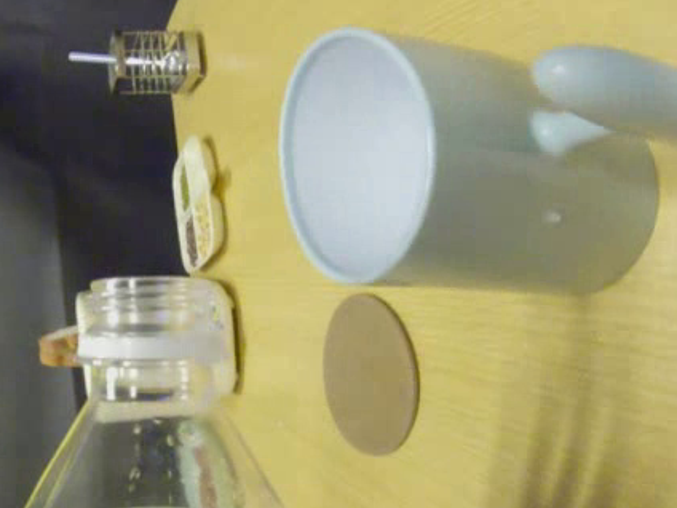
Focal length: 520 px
farther of pixel x=205, y=388 and pixel x=160, y=208: pixel x=160, y=208
farther of pixel x=265, y=85 and the round brown coaster at x=369, y=374: pixel x=265, y=85
farther of pixel x=126, y=88 and pixel x=527, y=478: pixel x=126, y=88
pixel x=467, y=387 depth from viewpoint: 22.0 cm
the round brown coaster at x=369, y=374–pixel x=160, y=208 distance: 59.5 cm
Distance (pixel x=467, y=387, pixel x=126, y=88): 55.1 cm
